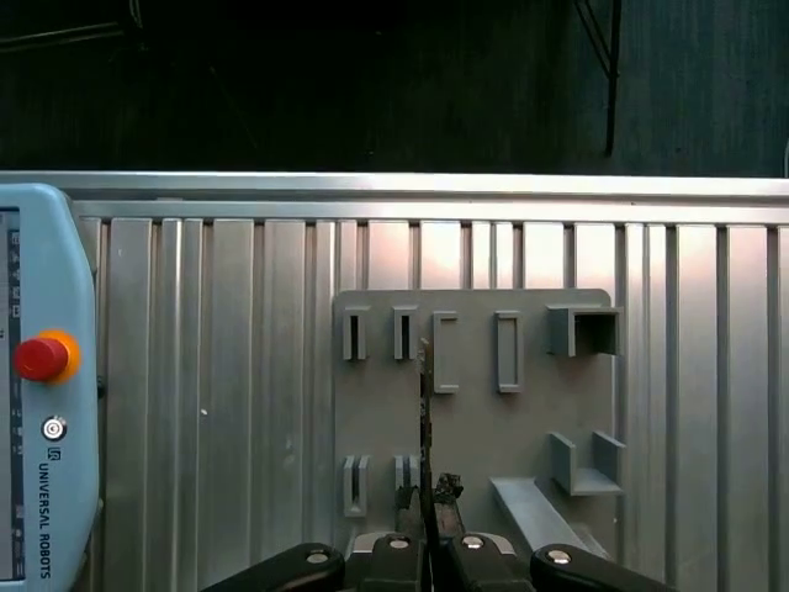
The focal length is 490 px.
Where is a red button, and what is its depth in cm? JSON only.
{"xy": [40, 357], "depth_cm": 31.7}
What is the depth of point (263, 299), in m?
0.373
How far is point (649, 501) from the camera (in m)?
0.368
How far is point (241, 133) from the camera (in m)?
1.188
